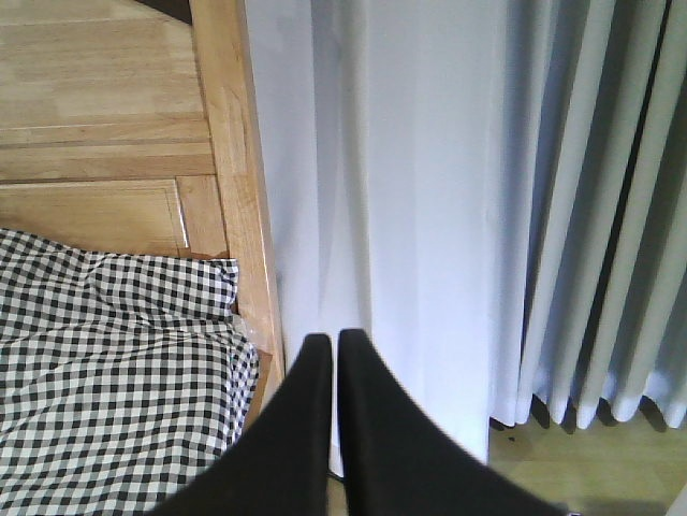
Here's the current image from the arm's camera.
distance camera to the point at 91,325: 783 millimetres
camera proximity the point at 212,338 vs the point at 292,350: The point at 212,338
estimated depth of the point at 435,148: 897 millimetres
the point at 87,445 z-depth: 648 millimetres
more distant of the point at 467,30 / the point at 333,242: The point at 333,242
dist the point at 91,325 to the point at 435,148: 603 millimetres
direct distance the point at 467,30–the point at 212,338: 607 millimetres
